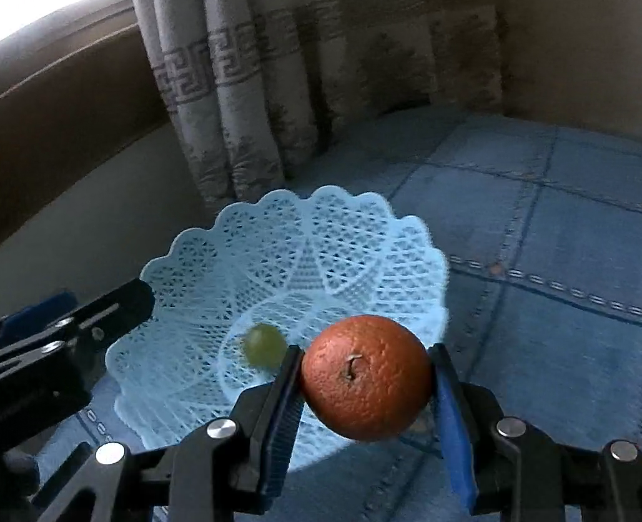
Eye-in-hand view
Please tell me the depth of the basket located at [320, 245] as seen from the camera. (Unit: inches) 11.6 inches
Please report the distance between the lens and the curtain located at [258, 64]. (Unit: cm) 30.7 centimetres
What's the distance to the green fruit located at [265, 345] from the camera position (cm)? 22.8 centimetres
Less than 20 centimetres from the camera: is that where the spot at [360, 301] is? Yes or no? no
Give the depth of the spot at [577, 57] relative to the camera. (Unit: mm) 766 millimetres
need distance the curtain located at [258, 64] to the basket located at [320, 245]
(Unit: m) 0.173 metres
